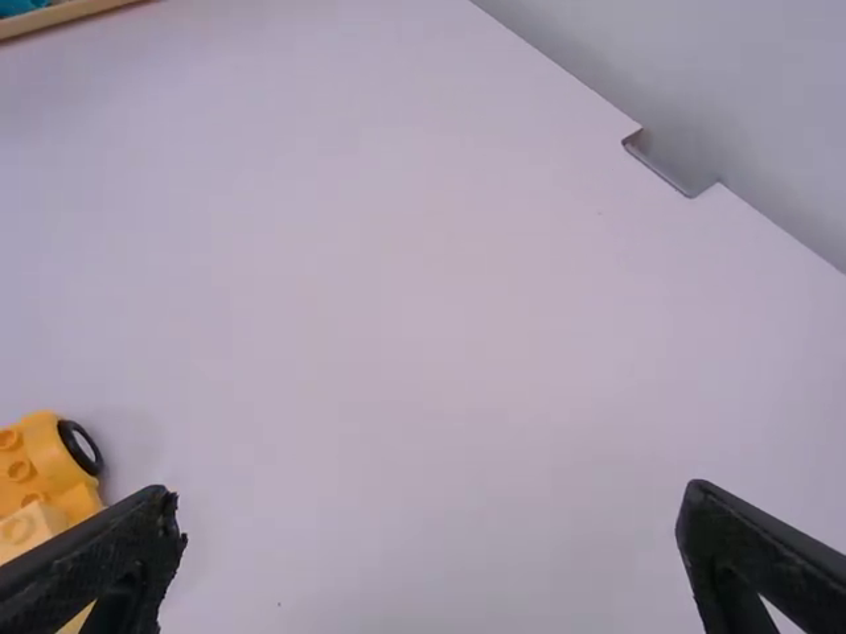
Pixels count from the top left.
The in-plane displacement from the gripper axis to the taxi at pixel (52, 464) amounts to 5.9 inches to the left and 2.6 inches down.
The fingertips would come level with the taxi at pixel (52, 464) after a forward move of 3.5 inches.
